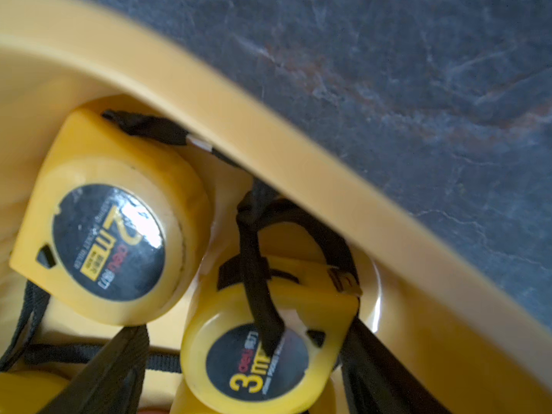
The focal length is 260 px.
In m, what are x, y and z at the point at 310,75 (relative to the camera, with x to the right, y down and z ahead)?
(0.011, -0.041, 0.088)

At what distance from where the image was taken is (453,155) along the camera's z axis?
101 mm

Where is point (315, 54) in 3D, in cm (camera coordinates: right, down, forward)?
(1.2, -4.7, 8.5)

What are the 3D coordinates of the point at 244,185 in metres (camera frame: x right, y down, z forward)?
(-0.013, -0.008, 0.096)

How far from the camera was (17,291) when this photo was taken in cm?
10.1

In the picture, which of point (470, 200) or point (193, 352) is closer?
point (193, 352)

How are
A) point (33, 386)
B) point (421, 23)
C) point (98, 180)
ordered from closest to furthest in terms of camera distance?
1. point (98, 180)
2. point (421, 23)
3. point (33, 386)

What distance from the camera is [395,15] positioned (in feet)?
0.274

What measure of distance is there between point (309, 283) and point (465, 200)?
0.228 feet

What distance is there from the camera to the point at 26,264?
0.071 metres

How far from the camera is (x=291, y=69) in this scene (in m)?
0.086

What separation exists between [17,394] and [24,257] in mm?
78

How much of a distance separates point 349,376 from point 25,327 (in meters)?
0.144

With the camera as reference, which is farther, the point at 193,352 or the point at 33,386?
the point at 33,386

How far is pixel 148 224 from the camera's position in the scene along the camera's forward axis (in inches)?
2.72

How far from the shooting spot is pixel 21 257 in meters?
0.070

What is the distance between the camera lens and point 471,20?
0.086 metres

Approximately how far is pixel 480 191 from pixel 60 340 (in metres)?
0.195

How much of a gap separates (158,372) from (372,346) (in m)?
0.106

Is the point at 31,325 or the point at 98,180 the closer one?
the point at 98,180

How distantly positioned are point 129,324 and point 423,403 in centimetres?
8.3

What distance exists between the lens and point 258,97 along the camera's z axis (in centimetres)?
8.9

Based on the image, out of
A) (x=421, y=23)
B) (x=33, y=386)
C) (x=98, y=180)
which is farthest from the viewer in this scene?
(x=33, y=386)
